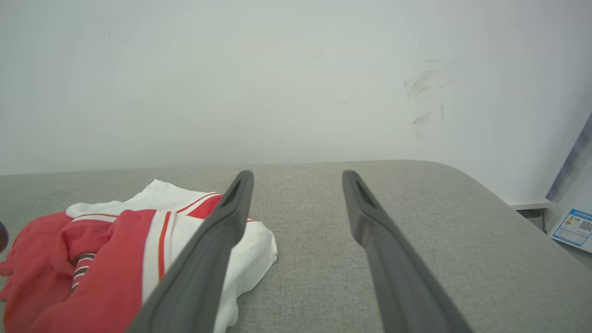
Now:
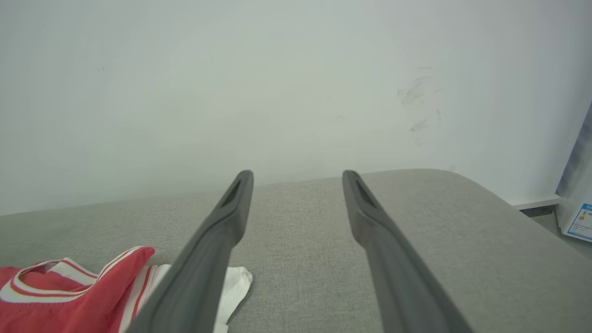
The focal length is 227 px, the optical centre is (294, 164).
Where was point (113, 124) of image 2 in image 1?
[116, 92]
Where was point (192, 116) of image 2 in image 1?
[196, 90]
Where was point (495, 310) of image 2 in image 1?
[479, 291]
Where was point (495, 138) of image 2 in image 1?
[495, 137]
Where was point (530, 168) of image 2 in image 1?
[525, 171]
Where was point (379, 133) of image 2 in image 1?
[381, 123]
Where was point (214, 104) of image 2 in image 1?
[220, 79]
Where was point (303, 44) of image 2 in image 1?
[315, 25]
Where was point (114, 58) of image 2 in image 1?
[121, 24]
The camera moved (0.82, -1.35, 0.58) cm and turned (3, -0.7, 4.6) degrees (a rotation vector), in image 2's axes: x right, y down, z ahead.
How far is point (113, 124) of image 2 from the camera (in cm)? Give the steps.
Same point in image 1: (116, 92)
Lens distortion: small
Without the rotation = (116, 92) rotated by (-3, 0.7, -4.6) degrees = (118, 119)
Shift in x = 118 − 113 = 5 px, too small to triangulate
Depth ≈ 55.8 cm
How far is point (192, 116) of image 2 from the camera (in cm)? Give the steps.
Same point in image 1: (196, 90)
Lens distortion: small
Without the rotation = (196, 90) rotated by (-3, 0.7, -4.6) degrees = (196, 111)
Shift in y = 111 − 116 = -5 px, too small to triangulate
Depth ≈ 55.5 cm
